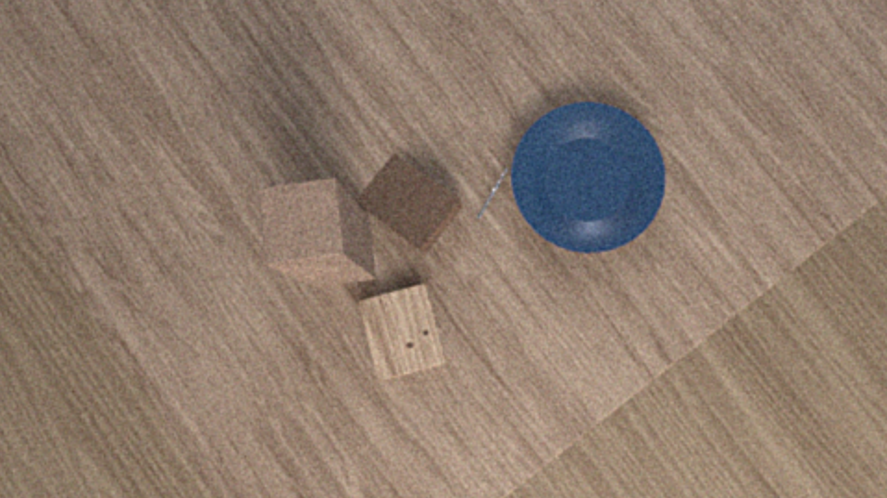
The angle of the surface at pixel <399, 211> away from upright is 64 deg.
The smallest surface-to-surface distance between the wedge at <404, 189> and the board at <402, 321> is 3.1 cm.
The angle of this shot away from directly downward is 9 deg.
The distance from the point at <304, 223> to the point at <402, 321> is 20.4 cm.
